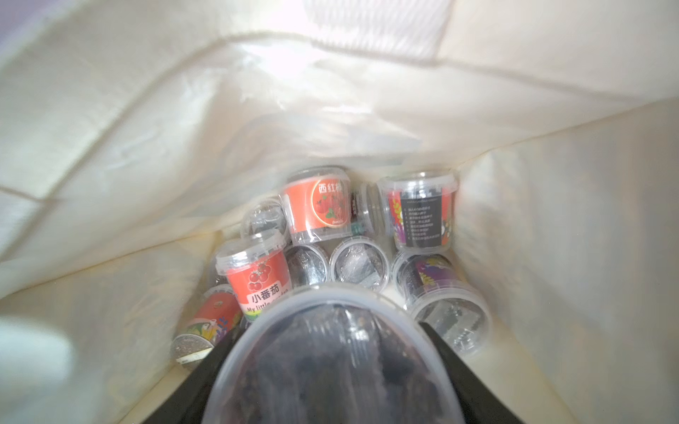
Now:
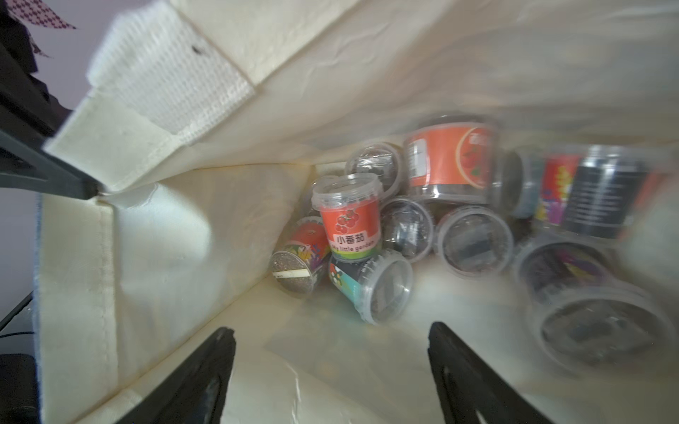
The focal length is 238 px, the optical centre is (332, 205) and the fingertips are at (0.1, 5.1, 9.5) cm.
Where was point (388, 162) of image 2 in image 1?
[279, 213]
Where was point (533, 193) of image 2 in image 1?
[390, 217]
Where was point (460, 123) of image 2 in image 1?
[308, 179]
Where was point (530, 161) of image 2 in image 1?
[382, 192]
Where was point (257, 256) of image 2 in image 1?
[149, 350]
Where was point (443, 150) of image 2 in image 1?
[300, 202]
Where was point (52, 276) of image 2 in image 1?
out of view
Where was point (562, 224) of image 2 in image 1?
[407, 242]
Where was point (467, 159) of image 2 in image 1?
[320, 206]
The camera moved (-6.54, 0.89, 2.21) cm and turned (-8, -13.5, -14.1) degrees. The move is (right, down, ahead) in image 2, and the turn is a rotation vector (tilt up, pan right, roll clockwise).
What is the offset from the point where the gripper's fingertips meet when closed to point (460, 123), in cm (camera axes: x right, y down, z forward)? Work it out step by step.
Same point in image 1: (308, 179)
Lens distortion: small
Corrected for the turn = (308, 179) rotated by (8, 13.5, 14.1) degrees = (376, 146)
Shift in x = 376 - 460 = -84 px
Pixels from centre = 376 - 332 = 44 px
Depth = (focal length * move right - pixels from centre * move ahead) / shift = (238 * (-6.54) - 44 * 2.21) / (-84) = (-1556.52 - 97.24) / (-84) = -1653.76 / (-84) = 19.7 cm
Right of the camera: about 10.6 cm
Down from the camera: about -6.3 cm
From the fingertips = (right, down, depth) - fingertips = (10.6, -6.3, 19.7) - (0.1, 5.1, 9.5) = (10.5, -11.4, 10.2) cm
Between the fingers? no
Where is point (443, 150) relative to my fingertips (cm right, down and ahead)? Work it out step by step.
Same point in image 1: (300, 202)
Lens distortion: small
Corrected for the turn = (300, 202) rotated by (8, 13.5, 14.1) degrees = (362, 168)
Shift in x = 362 - 443 = -81 px
Pixels from centre = 362 - 332 = 30 px
Depth = (focal length * move right - pixels from centre * move ahead) / shift = (238 * (-6.54) - 30 * 2.21) / (-81) = (-1556.52 - 66.3) / (-81) = -1622.82 / (-81) = 20.0 cm
Right of the camera: about 9.4 cm
Down from the camera: about -4.4 cm
From the fingertips = (right, down, depth) - fingertips = (9.4, -4.4, 20.0) - (0.1, 5.1, 9.5) = (9.3, -9.5, 10.5) cm
Between the fingers? no
